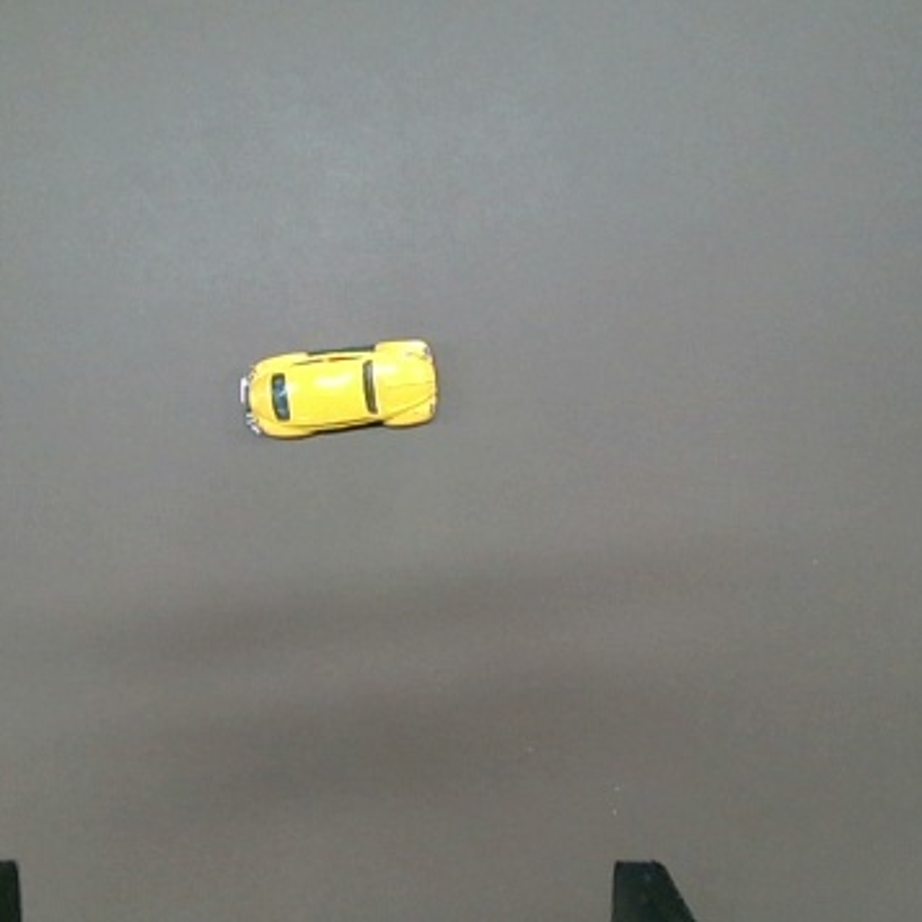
**Question:** Let me know the depth of the yellow beetle car.
**Answer:** 0.556 m

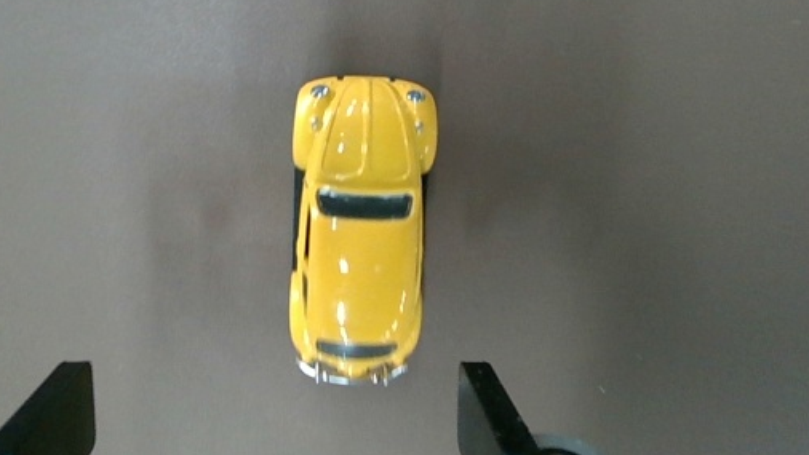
**Question:** Let me know the depth of the yellow beetle car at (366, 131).
**Answer:** 0.196 m

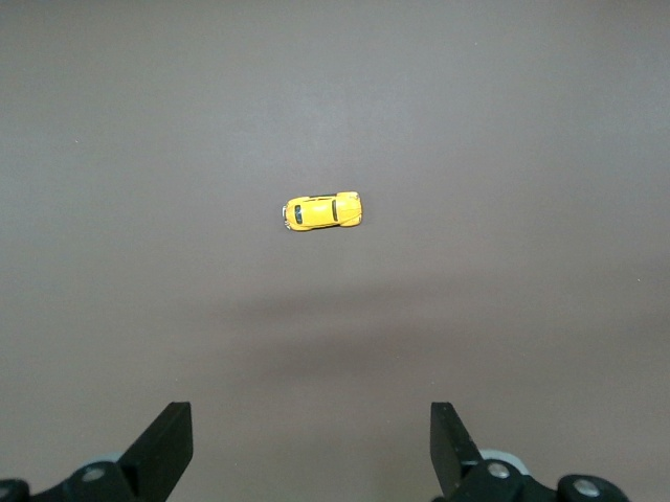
**Question:** Let me know the depth of the yellow beetle car.
**Answer:** 0.555 m

